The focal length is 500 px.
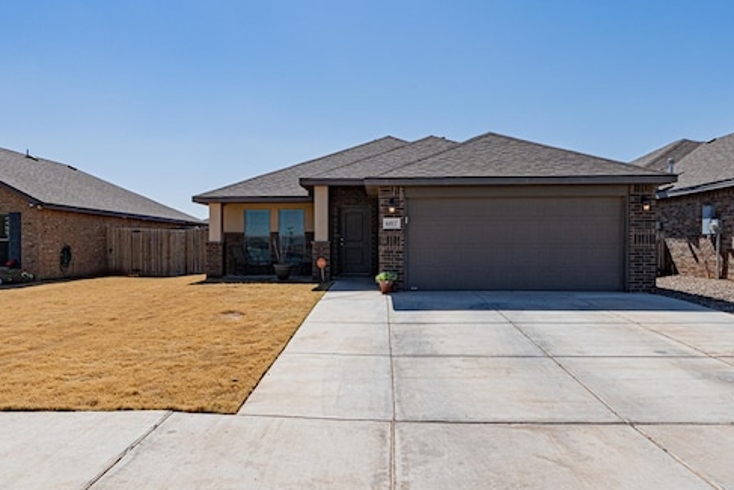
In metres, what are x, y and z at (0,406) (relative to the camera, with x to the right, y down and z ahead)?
(-3.24, 1.43, 4.44)

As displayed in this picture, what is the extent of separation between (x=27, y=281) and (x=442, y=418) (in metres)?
16.5

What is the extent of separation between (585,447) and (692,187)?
15362mm

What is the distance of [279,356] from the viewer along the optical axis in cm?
626

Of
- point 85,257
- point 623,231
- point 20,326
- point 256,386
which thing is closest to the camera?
point 256,386

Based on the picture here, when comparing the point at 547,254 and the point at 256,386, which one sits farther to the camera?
the point at 547,254

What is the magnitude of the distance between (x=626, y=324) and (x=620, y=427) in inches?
178

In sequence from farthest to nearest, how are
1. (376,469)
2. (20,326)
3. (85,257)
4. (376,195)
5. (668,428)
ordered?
(85,257) > (376,195) > (20,326) > (668,428) > (376,469)

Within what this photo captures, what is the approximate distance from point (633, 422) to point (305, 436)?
2711 mm

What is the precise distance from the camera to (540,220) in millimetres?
11878

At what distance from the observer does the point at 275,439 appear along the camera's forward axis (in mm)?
3812

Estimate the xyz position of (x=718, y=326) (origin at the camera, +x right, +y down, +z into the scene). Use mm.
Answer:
(5595, 1297, 7937)

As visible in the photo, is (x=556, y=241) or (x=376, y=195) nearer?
(x=556, y=241)

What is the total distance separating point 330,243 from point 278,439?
11582 millimetres

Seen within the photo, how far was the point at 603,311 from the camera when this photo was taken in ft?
30.2

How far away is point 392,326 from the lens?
26.4 feet

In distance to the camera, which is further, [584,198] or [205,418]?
[584,198]

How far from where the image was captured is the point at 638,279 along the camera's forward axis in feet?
38.3

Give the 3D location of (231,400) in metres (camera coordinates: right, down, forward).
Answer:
(-1.25, 1.43, 4.62)

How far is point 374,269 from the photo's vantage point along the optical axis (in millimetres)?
15663

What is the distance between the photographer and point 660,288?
501 inches

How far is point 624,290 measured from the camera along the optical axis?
38.6 ft

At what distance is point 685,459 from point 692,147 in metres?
23.5
